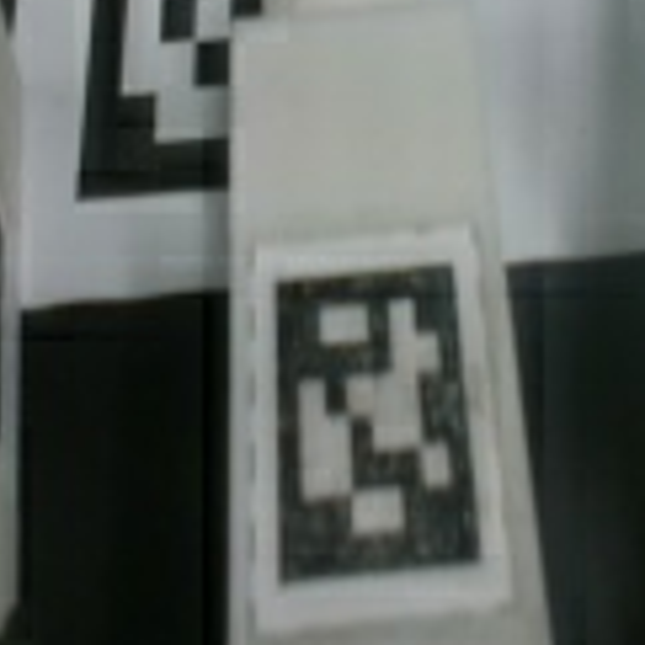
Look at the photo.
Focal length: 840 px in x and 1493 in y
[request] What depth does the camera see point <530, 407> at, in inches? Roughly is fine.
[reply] 5
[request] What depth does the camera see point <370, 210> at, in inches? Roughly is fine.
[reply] 4
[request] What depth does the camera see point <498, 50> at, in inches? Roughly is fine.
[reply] 5
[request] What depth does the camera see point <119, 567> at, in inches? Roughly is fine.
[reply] 4
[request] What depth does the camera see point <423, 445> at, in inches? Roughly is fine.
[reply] 3
